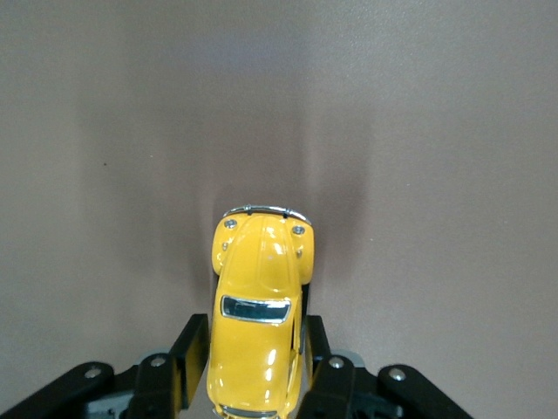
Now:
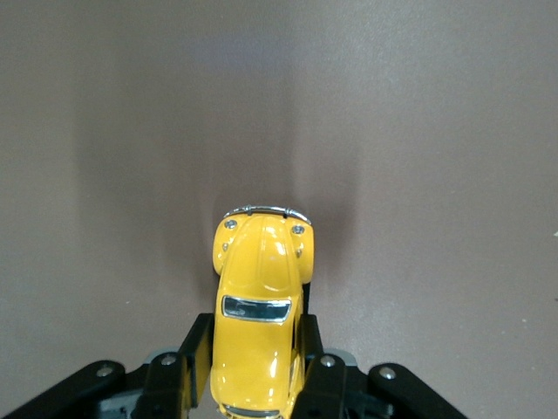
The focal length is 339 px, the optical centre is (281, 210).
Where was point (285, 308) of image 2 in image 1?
moved
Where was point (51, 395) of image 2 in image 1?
on the gripper
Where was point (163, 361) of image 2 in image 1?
on the gripper
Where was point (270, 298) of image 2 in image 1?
moved
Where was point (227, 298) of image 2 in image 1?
moved
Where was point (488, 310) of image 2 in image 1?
out of view
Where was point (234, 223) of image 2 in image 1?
moved
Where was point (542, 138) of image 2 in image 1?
out of view
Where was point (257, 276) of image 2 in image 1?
moved
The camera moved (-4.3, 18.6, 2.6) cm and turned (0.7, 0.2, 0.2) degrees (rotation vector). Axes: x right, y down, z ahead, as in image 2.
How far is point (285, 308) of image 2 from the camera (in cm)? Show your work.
Match in image 1: it moved, so can't triangulate
Estimated depth ≈ 14.2 cm
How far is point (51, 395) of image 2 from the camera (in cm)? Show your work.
Match in image 1: it moves with the camera, so can't triangulate
Estimated depth ≈ 9.8 cm
